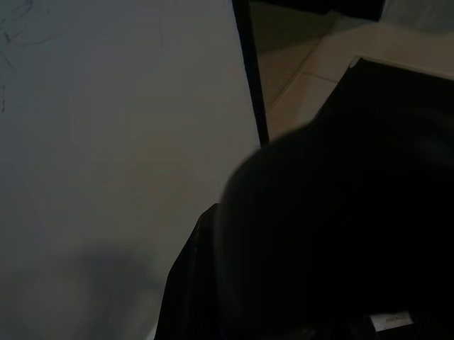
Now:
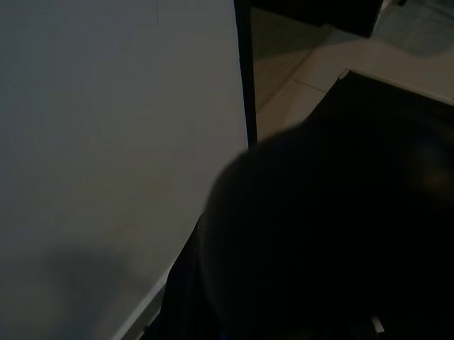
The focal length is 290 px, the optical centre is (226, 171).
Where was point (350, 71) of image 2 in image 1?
[360, 58]
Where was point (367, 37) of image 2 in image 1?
[377, 20]
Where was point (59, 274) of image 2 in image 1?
[85, 287]
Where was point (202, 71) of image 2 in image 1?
[207, 78]
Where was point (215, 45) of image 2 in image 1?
[217, 51]
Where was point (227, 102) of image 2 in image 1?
[235, 105]
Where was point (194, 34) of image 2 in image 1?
[196, 43]
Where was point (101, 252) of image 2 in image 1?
[123, 263]
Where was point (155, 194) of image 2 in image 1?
[171, 202]
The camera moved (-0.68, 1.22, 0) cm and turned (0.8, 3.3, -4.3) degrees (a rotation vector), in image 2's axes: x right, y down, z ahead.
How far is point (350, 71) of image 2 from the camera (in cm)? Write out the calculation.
Same point in image 1: (360, 58)
Lens distortion: small
Corrected for the turn = (360, 58) rotated by (-0.8, -3.3, 4.3) degrees = (347, 75)
Shift in y = 75 − 71 = 4 px, too small to triangulate
Estimated depth ≈ 96.2 cm
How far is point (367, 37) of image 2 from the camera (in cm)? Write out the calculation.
Same point in image 1: (377, 20)
Lens distortion: small
Corrected for the turn = (377, 20) rotated by (-0.8, -3.3, 4.3) degrees = (366, 40)
Shift in y = 40 − 37 = 3 px, too small to triangulate
Estimated depth ≈ 104.0 cm
